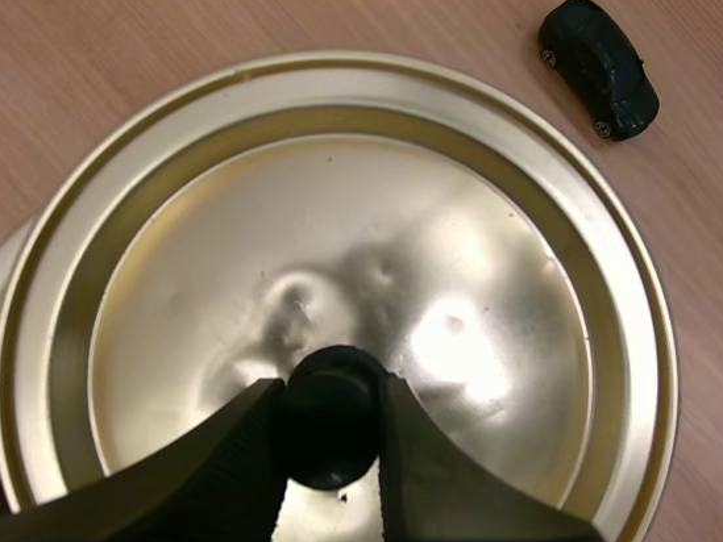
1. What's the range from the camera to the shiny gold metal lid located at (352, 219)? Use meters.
0.141
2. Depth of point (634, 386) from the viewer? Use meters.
0.131
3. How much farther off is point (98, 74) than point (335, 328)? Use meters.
0.064
